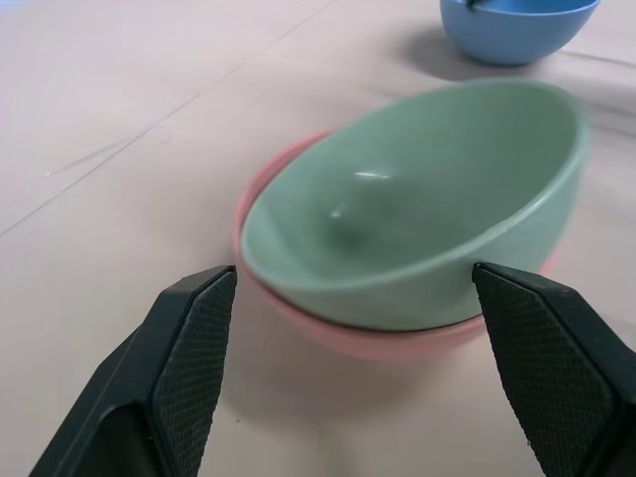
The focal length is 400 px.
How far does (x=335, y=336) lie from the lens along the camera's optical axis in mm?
132

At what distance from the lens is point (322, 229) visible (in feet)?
0.659

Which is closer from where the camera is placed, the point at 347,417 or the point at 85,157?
the point at 347,417

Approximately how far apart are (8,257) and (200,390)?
0.254 meters

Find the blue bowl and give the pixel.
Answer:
[517,27]

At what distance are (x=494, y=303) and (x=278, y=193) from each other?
12.2 cm

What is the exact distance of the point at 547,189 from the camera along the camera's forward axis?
106mm

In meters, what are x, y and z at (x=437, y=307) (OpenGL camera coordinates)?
(0.032, -0.018, -0.106)

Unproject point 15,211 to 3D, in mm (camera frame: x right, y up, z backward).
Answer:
(-217, 20, -285)

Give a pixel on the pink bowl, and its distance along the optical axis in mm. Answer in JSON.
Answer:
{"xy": [369, 342], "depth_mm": 124}

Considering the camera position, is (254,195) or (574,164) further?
(254,195)

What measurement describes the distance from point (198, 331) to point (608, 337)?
0.069m

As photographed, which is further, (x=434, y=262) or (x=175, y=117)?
(x=175, y=117)

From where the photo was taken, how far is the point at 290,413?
16.8 centimetres

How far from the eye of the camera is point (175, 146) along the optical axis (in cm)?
32.0

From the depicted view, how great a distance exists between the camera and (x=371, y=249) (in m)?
0.197

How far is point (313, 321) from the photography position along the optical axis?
133mm

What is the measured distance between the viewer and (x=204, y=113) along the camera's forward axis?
13.78 inches

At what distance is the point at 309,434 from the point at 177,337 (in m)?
0.118
